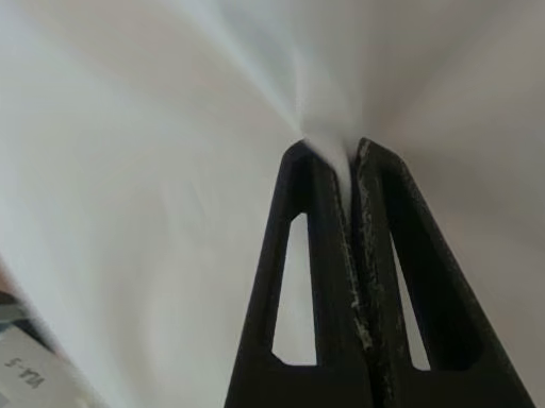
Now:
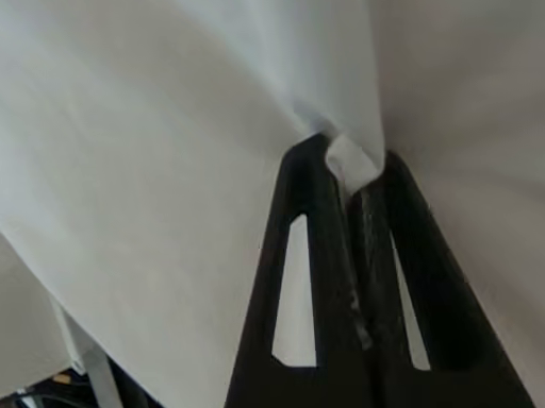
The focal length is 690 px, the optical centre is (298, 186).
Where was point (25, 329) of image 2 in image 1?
out of view
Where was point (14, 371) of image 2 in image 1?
out of view
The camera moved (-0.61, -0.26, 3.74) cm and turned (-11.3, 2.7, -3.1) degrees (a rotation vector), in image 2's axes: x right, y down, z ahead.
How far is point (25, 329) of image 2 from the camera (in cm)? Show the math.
In image 1: out of view, so can't triangulate
Estimated depth: about 54.8 cm
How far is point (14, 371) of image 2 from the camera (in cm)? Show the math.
In image 1: out of view, so can't triangulate
Estimated depth: about 54.9 cm
